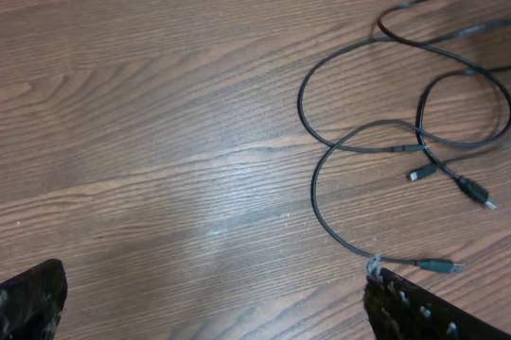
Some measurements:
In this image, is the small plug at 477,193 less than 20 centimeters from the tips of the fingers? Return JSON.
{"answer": false}
